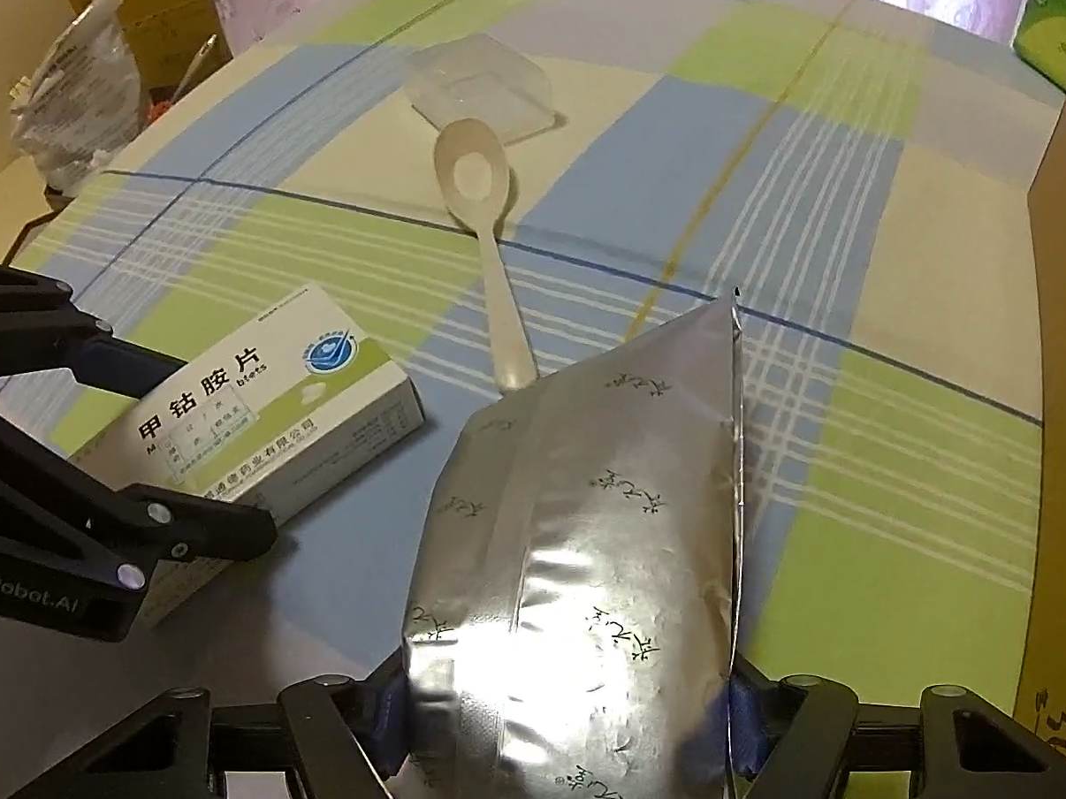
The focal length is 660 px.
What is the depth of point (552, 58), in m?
0.351
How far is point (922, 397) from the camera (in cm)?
21.5
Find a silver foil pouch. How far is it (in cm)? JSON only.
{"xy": [575, 583], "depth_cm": 11.6}
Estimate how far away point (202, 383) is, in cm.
20.2
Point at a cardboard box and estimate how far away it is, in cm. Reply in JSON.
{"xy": [295, 400], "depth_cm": 19.7}
